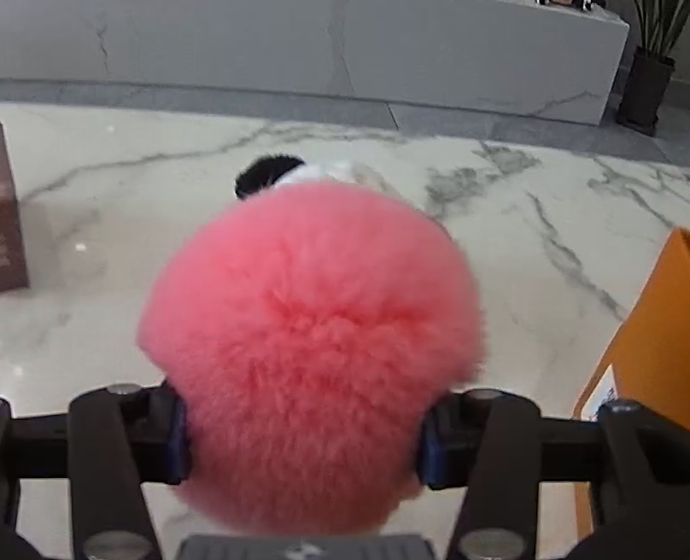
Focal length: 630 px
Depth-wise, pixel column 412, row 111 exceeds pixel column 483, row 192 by 1.08 metres.
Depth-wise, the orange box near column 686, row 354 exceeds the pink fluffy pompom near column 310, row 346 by 0.10 metres.
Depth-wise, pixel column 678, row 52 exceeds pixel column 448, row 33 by 0.41 metres.
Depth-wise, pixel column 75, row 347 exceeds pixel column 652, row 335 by 0.06 metres.
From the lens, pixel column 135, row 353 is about 0.29 metres away.
